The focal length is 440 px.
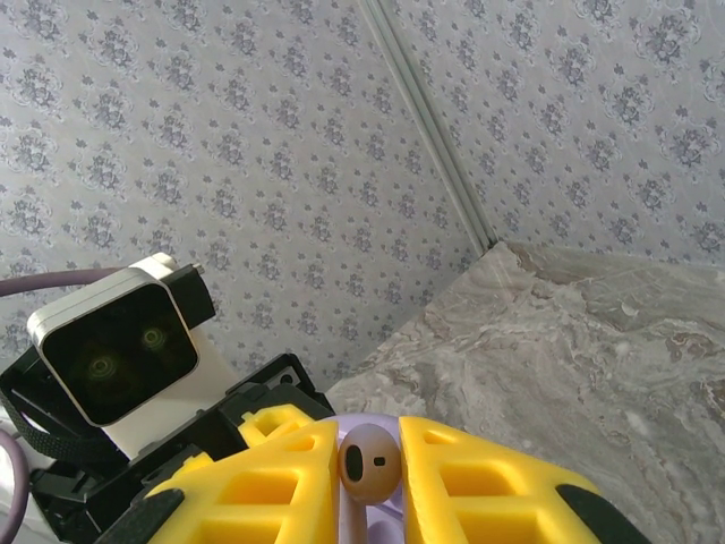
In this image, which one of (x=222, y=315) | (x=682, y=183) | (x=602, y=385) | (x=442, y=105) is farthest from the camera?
(x=442, y=105)

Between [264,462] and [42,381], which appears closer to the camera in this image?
[264,462]

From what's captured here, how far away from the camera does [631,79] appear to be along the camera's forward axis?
52.9cm

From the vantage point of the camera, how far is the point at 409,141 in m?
0.86

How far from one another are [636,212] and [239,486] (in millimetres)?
711

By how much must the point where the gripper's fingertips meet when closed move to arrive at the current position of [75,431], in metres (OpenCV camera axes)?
(-0.128, 0.034, 0.099)

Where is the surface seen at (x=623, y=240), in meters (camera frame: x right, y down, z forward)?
(0.405, -0.049, 0.684)

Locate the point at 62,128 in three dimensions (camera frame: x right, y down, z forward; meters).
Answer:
(-0.419, -0.200, 0.610)

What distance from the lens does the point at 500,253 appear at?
0.87 m

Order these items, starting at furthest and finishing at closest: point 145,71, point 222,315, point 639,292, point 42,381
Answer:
point 222,315
point 145,71
point 639,292
point 42,381

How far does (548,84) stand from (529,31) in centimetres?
7.7

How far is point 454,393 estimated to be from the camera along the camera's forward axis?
62.1 centimetres

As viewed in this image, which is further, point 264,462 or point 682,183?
point 682,183

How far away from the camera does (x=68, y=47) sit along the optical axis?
1.968 feet

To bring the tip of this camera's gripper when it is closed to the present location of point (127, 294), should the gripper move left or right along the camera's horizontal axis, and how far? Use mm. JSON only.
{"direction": "left", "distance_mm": 86}

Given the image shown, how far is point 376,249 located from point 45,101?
1.848 ft

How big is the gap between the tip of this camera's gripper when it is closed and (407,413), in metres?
0.57

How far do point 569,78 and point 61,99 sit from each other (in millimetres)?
696

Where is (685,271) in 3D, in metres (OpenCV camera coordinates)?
(0.434, -0.001, 0.591)

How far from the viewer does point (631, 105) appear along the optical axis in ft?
1.80

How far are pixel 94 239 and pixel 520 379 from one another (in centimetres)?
63.5

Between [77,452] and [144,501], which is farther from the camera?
[77,452]

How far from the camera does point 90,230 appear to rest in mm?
641

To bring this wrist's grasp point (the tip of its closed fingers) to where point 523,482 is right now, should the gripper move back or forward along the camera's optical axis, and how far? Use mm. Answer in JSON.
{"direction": "back", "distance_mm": 28}

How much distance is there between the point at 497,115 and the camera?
0.73 m

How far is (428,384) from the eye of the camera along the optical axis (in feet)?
2.18

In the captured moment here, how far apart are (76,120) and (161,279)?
0.59m
